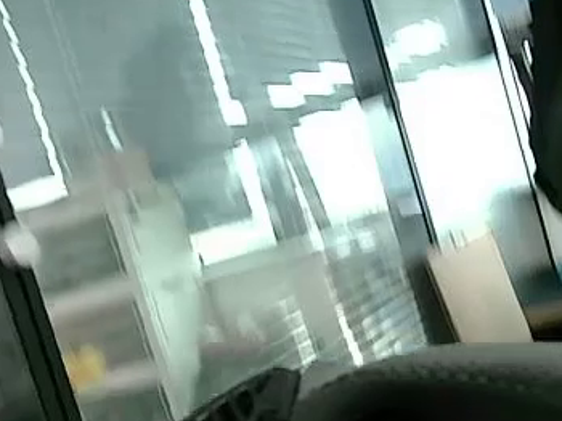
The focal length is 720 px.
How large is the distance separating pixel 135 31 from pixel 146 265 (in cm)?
38.9

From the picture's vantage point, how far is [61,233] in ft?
2.91

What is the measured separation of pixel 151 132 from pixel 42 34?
0.21 m

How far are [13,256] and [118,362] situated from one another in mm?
200

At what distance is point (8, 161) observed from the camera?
0.85 metres

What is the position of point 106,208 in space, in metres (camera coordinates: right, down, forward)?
(-0.226, -0.002, 0.970)

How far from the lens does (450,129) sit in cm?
323.1

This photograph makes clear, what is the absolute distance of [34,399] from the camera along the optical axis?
748mm

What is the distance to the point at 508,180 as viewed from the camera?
327.1 centimetres

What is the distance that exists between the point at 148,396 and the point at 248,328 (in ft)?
0.91

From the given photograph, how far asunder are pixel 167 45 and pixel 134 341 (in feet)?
1.74

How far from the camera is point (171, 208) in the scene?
1094 mm

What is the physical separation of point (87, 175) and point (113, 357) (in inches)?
9.34

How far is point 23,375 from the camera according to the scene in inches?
29.41

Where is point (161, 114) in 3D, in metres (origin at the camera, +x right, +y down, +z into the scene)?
(-0.183, -0.146, 1.154)

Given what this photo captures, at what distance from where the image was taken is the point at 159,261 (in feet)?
3.38

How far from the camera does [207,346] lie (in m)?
1.06

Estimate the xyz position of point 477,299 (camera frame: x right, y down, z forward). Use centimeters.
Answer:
(51.6, 23.3, 186.0)
